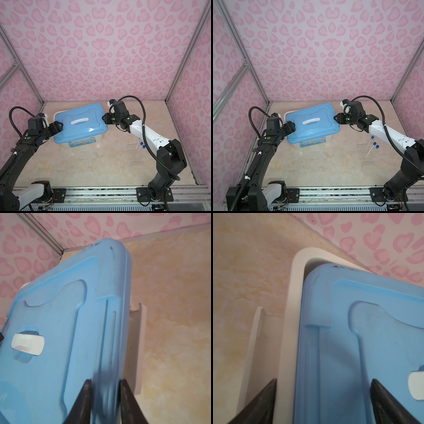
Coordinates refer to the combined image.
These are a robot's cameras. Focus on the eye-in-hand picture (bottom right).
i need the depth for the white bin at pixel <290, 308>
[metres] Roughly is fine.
0.10 m
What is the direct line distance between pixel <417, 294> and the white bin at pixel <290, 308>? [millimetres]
157 mm
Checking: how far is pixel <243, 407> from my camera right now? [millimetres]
94 mm
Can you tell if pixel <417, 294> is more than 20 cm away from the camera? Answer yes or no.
no
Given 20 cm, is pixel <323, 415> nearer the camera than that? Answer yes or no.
yes
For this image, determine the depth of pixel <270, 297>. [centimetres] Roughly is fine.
28 cm
